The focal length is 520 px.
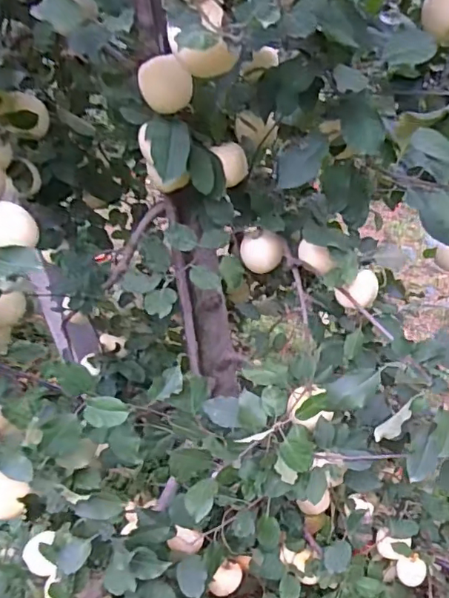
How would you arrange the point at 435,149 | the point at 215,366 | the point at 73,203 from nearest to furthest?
1. the point at 435,149
2. the point at 215,366
3. the point at 73,203

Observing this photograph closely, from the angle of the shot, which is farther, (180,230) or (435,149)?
(180,230)

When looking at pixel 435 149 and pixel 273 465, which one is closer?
pixel 435 149

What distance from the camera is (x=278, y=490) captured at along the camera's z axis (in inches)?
34.26

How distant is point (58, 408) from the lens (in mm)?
802

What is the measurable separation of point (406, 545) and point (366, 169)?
2.713 feet

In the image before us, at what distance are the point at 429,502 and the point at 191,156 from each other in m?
0.897

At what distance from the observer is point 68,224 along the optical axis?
4.922 feet

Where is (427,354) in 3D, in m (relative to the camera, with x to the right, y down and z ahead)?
(0.305, 0.084, 0.738)

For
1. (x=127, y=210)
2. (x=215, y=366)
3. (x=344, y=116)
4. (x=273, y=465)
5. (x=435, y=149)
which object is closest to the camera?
(x=435, y=149)

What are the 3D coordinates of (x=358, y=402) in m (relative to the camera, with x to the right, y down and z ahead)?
(0.208, 0.160, 0.764)

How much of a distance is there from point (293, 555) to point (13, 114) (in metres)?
1.081

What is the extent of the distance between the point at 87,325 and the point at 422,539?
0.970 m

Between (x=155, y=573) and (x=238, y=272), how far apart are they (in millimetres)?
542

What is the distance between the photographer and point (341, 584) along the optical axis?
3.184 ft

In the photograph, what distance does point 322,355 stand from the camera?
1084mm

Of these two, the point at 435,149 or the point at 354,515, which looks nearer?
the point at 435,149

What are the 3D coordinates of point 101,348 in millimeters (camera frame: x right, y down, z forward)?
(-308, 144, 1434)

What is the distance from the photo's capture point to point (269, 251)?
1063 mm

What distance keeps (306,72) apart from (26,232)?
0.469 meters

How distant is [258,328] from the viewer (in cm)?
131.2

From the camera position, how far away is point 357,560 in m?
1.036

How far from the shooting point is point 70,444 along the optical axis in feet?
2.737
